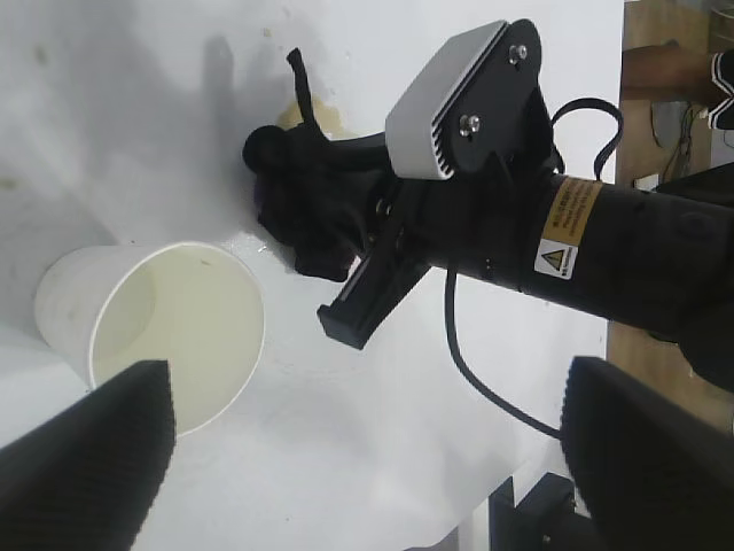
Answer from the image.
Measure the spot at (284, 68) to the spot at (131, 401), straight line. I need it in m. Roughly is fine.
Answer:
0.25 m
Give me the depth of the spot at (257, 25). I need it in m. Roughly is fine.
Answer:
0.30 m
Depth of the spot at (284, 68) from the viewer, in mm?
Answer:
322 mm
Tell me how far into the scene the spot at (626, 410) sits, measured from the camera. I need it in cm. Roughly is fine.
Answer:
10 cm
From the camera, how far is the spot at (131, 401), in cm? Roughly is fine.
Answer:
10 cm
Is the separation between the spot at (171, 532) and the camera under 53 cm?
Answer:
yep
